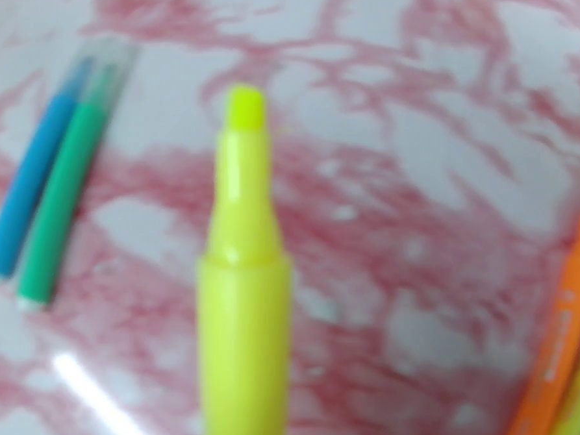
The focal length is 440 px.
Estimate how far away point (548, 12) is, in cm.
15.9
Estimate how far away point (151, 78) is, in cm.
19.2
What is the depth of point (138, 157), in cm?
18.5
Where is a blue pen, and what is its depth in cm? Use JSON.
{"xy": [4, 247], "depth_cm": 17.9}
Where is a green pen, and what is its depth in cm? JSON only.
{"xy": [56, 210], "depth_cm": 17.6}
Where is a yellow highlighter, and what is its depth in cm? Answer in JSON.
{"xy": [243, 298], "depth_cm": 7.0}
